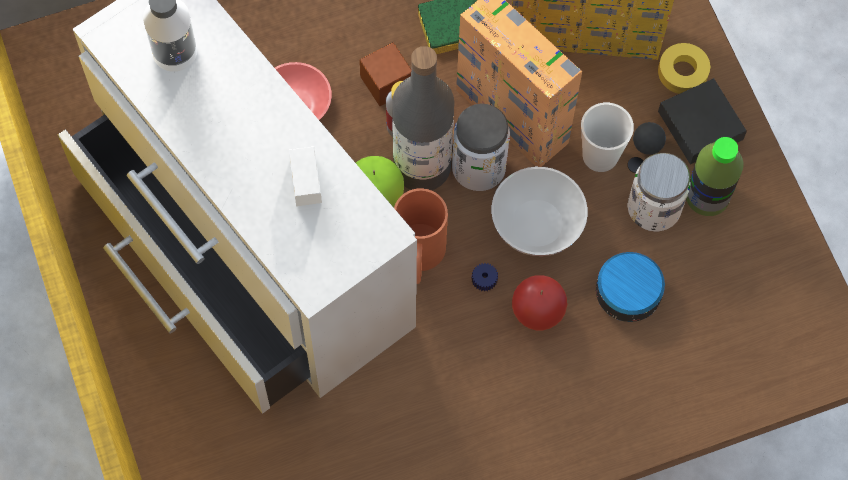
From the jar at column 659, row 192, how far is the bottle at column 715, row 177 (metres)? ~0.07m.
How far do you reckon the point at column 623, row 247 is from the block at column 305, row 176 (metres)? ~0.51m.
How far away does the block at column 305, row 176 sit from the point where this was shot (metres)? ~2.03m.
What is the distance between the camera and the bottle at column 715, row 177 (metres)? ~2.26m.
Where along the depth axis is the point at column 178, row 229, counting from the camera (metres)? ~2.11m.
